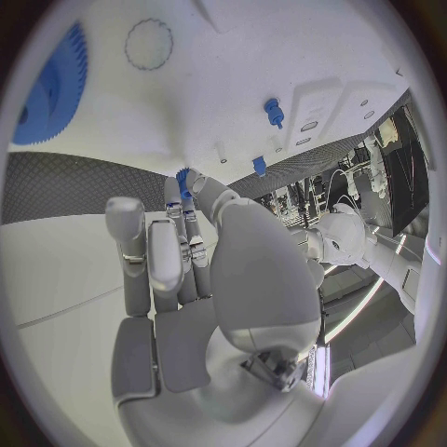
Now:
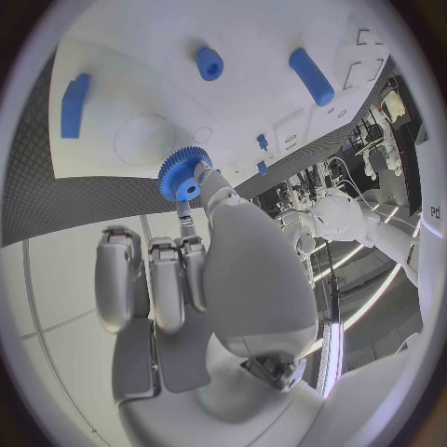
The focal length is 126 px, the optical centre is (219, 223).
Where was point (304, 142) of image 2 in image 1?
[317, 142]
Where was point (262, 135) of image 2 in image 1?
[277, 98]
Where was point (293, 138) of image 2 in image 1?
[312, 127]
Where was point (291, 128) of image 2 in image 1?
[318, 106]
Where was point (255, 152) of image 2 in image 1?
[257, 133]
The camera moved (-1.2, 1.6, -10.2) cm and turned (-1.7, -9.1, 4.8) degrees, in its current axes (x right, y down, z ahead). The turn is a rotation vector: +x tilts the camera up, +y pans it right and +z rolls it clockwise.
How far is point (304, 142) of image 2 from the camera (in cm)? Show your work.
In image 1: (317, 142)
Lens distortion: too large to triangulate
Depth by eye ≈ 24.3 cm
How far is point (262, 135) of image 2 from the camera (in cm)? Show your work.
In image 1: (277, 98)
Lens distortion: too large to triangulate
Depth by eye ≈ 17.2 cm
